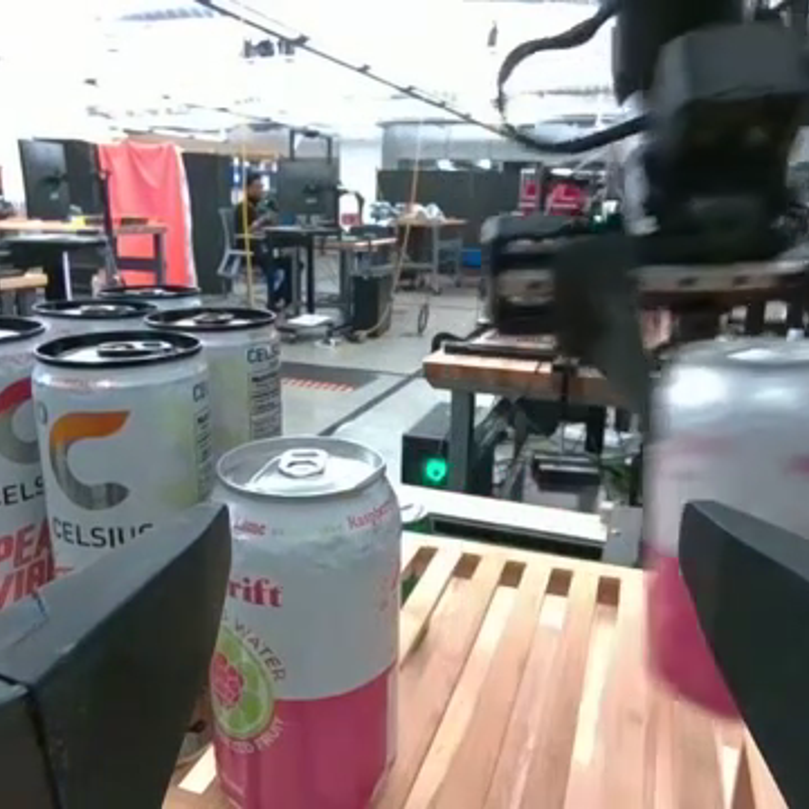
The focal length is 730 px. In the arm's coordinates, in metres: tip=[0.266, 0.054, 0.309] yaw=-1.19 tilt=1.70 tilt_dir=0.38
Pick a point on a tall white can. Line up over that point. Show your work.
Tall white can: at (117, 380)
Where the gripper would land: below the picture
Offset right in the picture ≈ -0.095 m
Offset up in the picture ≈ 0.117 m
Picture right, in the arm's axes = (cos(yaw), sin(yaw)) = (cos(-1.19), sin(-1.19)) = (0.372, -0.928)
Picture up, in the arm's axes = (-sin(yaw), cos(yaw)) = (0.928, 0.372)
Move = offset right · picture right + offset up · picture up = -0.095 · (0.372, -0.928) + 0.117 · (0.928, 0.372) = (0.073, 0.132) m
New position = tip + move = (0.266, 0.054) + (0.073, 0.132) = (0.339, 0.186) m
Length of the move = √(0.073² + 0.132²) = 0.151 m
Lined up to begin with (within 0.02 m)? 0.151 ≥ 0.02, so no
